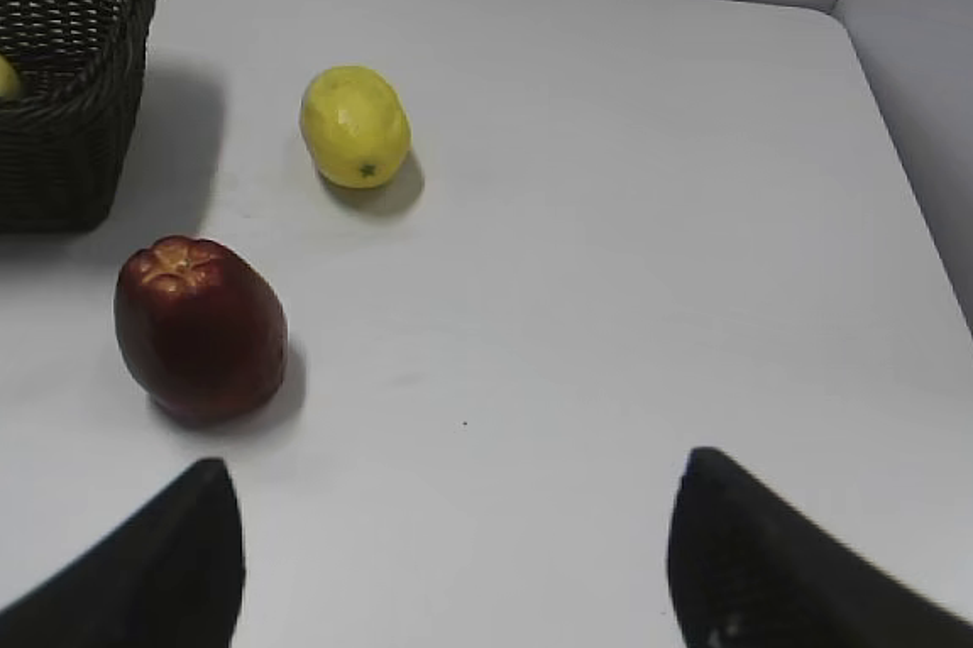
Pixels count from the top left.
> Please tell me the depth of the yellow lemon located at (357, 126) as seen from the camera. I need it in cm.
43.8 cm
> Please tell me the depth of the dark red apple located at (200, 329) as seen from the camera. I need it in cm.
34.0 cm
> How broad is the dark red apple located at (200, 329), in cm?
6.9 cm
> Width across the yellow lemon located at (357, 126), please. I need it in cm.
5.6 cm
